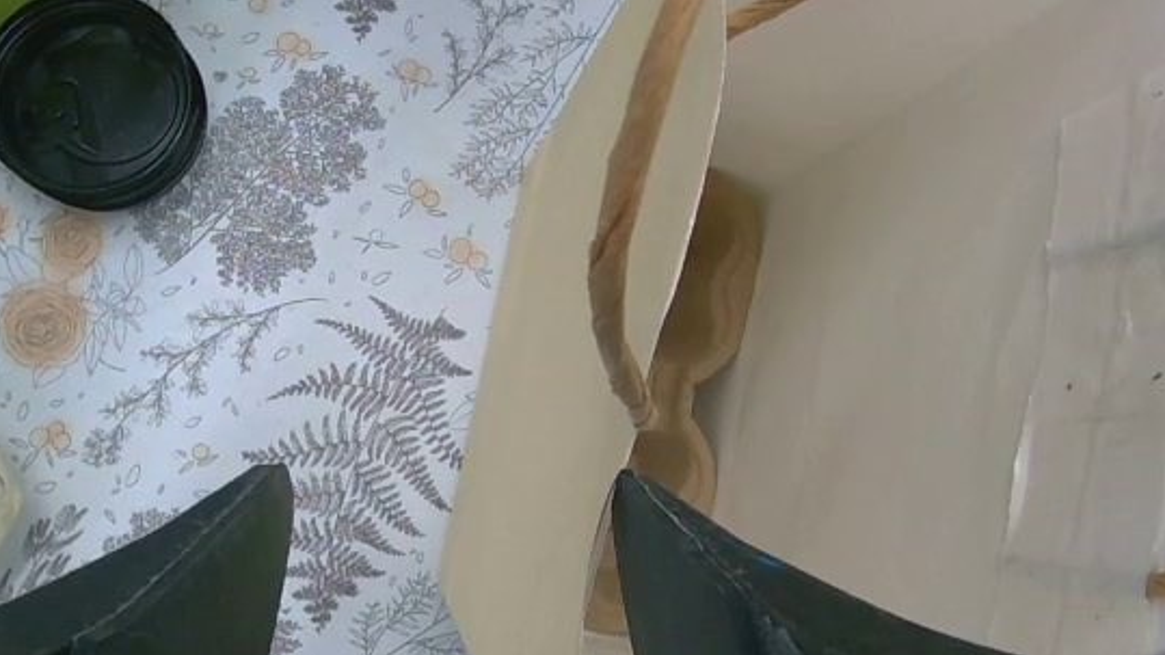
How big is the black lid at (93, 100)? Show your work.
Physical size ≈ 9.7 cm
Edges: (10, 17), (175, 182)
Size in pixels = sqrt((175 - 10)^2 + (182 - 17)^2) = 233 px
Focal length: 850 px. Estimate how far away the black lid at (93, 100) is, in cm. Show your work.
Distance = focal length * physical size / size in pixels = 850 * 9.7 / 233 = 35.4 cm
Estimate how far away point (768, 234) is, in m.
0.37
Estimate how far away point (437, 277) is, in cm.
41.5
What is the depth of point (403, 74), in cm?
42.1
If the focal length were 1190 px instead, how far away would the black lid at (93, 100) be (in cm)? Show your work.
Distance = focal length * physical size / size in pixels = 1190 * 9.7 / 233 = 49.5 cm
